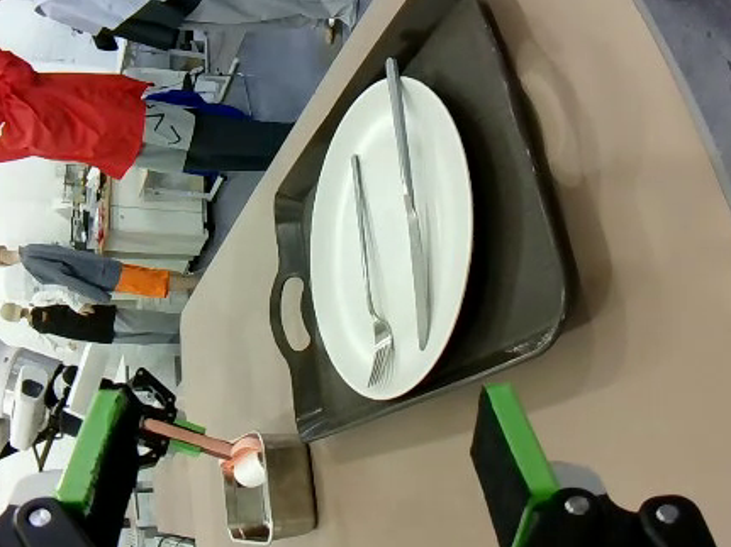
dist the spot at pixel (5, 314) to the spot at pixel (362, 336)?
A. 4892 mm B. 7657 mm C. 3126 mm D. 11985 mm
A
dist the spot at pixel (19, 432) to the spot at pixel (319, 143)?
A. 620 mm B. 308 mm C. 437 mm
C
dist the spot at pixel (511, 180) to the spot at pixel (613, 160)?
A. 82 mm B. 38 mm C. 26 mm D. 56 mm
A
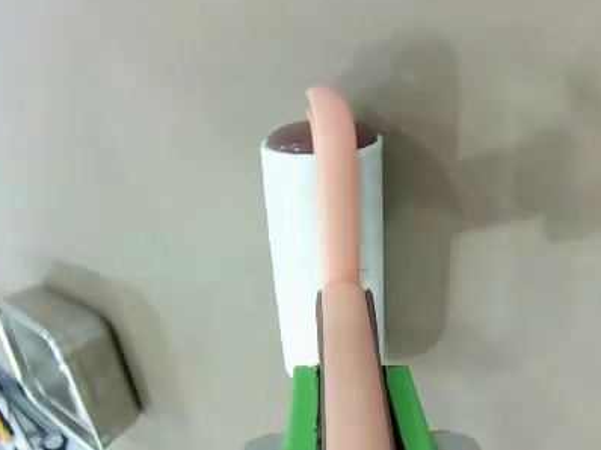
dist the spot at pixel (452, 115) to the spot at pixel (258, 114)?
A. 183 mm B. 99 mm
B
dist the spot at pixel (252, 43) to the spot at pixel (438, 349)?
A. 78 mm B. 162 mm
B
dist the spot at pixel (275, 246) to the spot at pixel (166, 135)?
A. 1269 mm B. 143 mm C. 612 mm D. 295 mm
B
